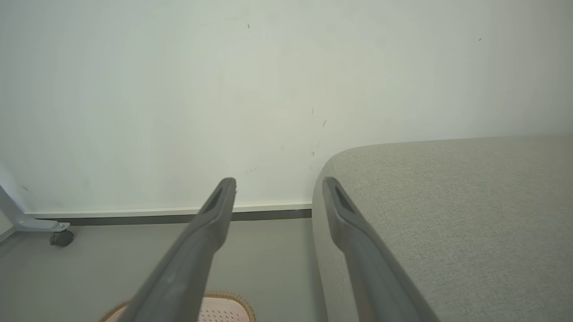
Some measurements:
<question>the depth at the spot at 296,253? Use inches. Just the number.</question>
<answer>25.8</answer>
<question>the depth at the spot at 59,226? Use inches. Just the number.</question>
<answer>27.7</answer>
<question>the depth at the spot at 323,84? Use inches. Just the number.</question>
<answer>21.7</answer>
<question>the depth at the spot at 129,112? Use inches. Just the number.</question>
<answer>23.2</answer>
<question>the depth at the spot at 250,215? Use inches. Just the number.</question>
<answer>30.1</answer>
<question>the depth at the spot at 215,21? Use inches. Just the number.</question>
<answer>19.1</answer>
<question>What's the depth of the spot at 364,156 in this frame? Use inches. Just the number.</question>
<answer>17.3</answer>
